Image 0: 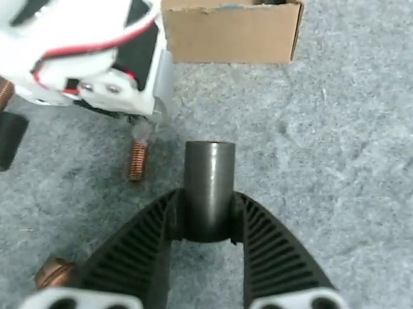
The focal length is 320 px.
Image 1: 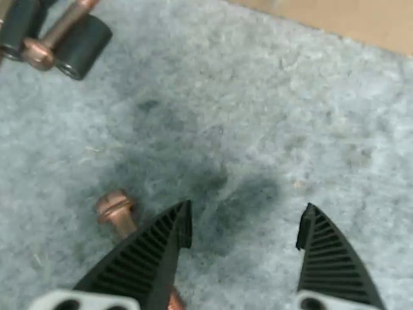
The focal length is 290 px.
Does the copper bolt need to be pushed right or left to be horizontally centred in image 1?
right

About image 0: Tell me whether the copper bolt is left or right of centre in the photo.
left

